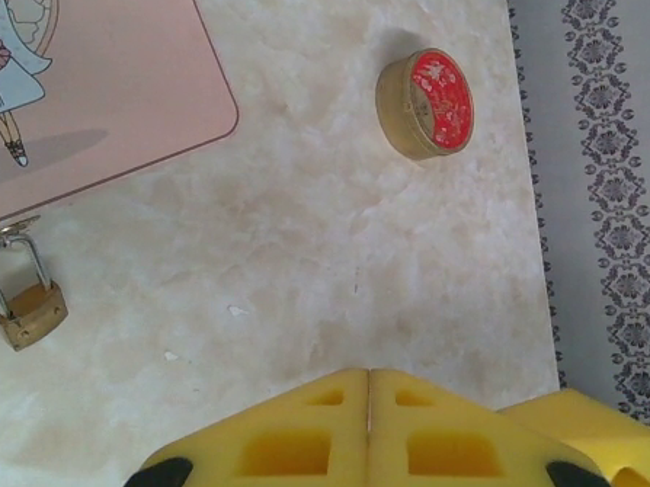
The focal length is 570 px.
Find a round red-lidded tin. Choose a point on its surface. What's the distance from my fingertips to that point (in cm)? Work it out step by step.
Where the fingertips would meet: at (369, 398), depth ≈ 9.4 cm
Round red-lidded tin: at (423, 93), depth ≈ 50.4 cm
Ahead = object depth - fingertip depth = 50.4 - 9.4 = 41.0 cm
Right of the fingertips ≈ 5.2 cm
Down from the fingertips ≈ -11.8 cm
Distance = √(ahead² + right² + down²) = √(41.0² + 5.2² + (-11.8)²) = 43.0 cm
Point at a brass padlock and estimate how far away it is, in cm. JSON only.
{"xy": [35, 311], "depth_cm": 27.4}
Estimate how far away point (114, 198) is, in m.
0.334
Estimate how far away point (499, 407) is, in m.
0.586
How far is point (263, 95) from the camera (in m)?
0.426
